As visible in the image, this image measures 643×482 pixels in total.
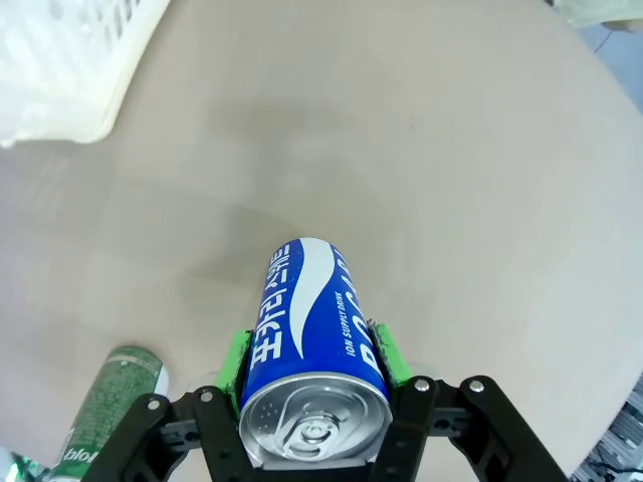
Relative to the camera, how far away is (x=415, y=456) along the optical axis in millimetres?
76

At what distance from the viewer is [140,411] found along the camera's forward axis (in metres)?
0.091

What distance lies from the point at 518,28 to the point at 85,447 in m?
0.415

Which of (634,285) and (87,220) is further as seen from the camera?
(634,285)

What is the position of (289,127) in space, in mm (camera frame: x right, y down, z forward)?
(-20, -77, 221)

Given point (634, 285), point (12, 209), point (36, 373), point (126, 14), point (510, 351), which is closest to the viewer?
point (126, 14)

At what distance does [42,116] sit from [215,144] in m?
0.114

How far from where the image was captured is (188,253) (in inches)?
8.99

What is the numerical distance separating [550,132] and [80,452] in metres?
0.401

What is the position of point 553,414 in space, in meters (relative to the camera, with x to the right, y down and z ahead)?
(0.305, 0.218, 0.372)

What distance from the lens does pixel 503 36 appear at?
0.233 m

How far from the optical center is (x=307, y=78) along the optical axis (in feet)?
0.705

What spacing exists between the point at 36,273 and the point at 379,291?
25.7cm

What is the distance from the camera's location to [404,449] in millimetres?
79

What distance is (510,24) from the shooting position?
23.2 centimetres

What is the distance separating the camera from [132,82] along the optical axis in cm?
19.1

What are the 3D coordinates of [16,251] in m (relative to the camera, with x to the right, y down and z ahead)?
(-0.223, 0.002, 0.198)

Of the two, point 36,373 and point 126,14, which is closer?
point 126,14

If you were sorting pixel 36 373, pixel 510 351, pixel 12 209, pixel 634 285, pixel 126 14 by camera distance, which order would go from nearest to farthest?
pixel 126 14, pixel 12 209, pixel 36 373, pixel 510 351, pixel 634 285

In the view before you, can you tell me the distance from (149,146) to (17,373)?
0.753 feet

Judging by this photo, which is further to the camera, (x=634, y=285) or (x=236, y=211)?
(x=634, y=285)

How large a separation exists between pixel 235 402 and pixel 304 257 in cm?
8.7

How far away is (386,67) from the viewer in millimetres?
223
